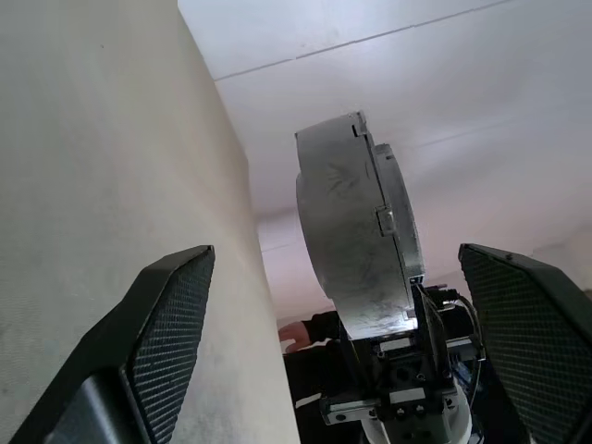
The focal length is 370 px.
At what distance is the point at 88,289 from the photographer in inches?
6.76

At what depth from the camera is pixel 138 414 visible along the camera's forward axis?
0.060 m

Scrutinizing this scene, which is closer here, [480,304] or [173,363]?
[173,363]

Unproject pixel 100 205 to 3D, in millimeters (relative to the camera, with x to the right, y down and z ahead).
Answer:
(-111, -10, 206)

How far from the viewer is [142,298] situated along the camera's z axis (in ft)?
0.224

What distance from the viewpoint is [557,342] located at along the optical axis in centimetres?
6.5

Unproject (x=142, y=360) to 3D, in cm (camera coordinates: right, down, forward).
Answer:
(-2.6, 2.3, 6.1)

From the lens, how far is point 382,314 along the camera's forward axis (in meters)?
0.126

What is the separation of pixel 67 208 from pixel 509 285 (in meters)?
0.188

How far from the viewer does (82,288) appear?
168mm

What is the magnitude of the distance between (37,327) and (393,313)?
132mm

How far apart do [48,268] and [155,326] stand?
0.117 m

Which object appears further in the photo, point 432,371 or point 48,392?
point 432,371

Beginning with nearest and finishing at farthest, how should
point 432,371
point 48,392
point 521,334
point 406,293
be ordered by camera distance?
point 48,392 < point 521,334 < point 406,293 < point 432,371

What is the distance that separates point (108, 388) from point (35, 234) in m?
0.126

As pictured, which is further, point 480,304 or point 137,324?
point 480,304

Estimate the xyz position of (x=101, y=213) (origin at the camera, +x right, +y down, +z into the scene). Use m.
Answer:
(-0.110, -0.005, 0.205)

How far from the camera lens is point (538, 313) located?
0.227 feet

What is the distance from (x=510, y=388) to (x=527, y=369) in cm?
1.1

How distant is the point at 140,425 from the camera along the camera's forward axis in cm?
6.0

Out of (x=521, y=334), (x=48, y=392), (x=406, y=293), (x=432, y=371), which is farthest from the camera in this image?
(x=432, y=371)

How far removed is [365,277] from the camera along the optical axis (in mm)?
110
